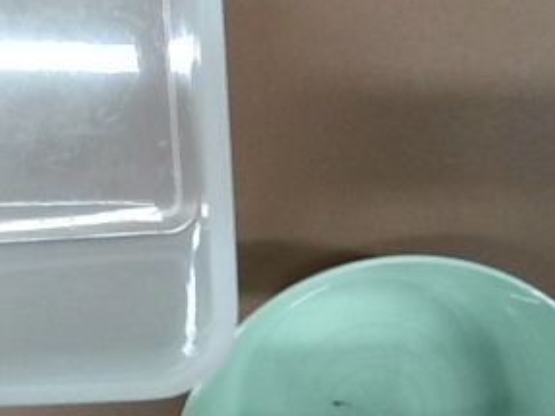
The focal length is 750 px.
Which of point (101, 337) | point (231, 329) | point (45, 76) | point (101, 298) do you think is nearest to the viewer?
point (231, 329)

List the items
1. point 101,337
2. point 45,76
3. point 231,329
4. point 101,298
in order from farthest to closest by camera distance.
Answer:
1. point 45,76
2. point 101,298
3. point 101,337
4. point 231,329

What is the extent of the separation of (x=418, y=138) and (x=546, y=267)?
0.057 metres

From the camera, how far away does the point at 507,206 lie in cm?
22.8

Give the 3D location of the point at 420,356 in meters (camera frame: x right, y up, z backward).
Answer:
(0.044, -0.046, -0.232)

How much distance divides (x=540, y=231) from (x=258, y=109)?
0.093 m

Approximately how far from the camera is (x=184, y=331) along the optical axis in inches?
5.99

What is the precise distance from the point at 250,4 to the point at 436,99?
61 mm

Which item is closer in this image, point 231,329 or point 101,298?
point 231,329

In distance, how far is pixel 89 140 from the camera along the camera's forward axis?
219 mm

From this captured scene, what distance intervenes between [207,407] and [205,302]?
0.083m

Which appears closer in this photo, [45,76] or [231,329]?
[231,329]

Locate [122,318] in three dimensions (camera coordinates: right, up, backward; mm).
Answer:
(-35, -25, -166)

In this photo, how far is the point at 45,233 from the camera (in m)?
0.222

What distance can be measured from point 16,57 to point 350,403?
14.5 centimetres

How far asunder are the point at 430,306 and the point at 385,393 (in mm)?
31

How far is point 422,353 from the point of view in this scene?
232 millimetres

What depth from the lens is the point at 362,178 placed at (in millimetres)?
224

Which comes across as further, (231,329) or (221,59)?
(221,59)

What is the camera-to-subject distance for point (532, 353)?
220 millimetres

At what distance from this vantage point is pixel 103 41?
0.215m

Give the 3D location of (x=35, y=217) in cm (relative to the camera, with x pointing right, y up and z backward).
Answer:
(-7.2, -0.3, -22.1)

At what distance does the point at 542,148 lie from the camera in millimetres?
226
